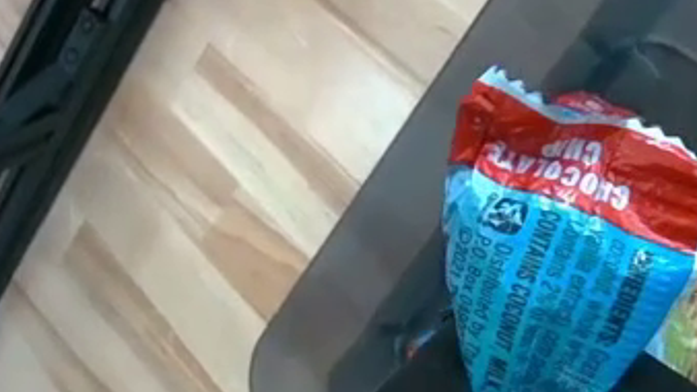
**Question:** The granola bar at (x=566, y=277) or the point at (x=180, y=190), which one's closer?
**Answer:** granola bar at (x=566, y=277)

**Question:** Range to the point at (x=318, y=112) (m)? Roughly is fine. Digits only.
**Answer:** 0.33

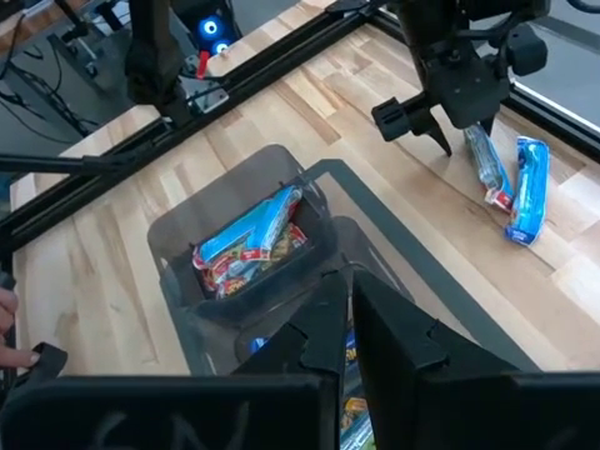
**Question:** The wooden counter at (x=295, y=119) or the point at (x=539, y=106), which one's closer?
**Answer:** point at (x=539, y=106)

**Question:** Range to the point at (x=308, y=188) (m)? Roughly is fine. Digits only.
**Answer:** 0.53

